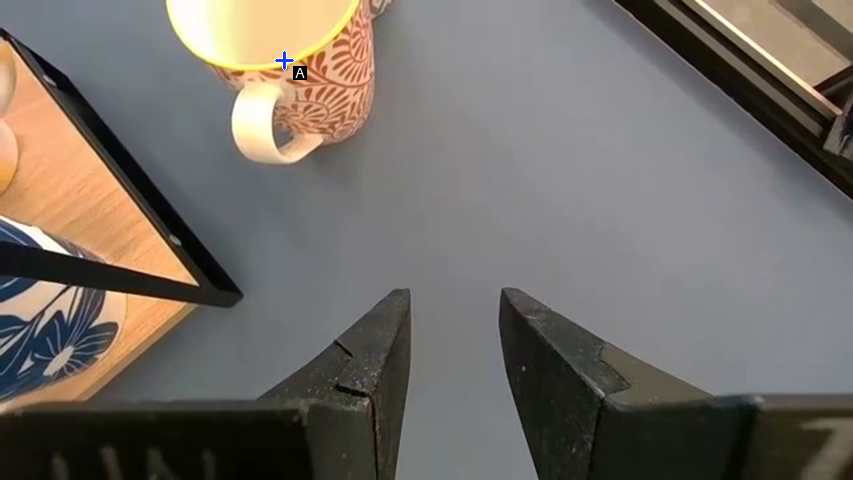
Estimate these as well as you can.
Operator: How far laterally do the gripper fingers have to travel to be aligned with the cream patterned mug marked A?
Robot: left: 6.8 cm
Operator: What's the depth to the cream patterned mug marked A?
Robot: 17.7 cm
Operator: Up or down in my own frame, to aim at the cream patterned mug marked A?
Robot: up
